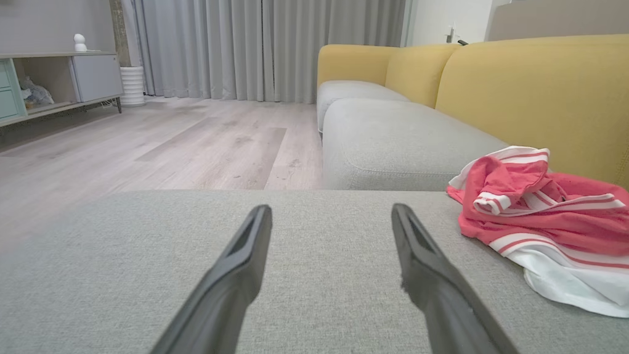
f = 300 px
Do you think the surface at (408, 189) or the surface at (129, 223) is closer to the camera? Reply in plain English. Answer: The surface at (129, 223) is the nearer one.
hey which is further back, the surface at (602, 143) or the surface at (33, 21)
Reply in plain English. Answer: The surface at (33, 21) sits farther back.
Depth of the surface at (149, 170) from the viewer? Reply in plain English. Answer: Approximately 150.0 cm.
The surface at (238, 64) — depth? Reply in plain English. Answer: Somewhere near 354.9 cm.
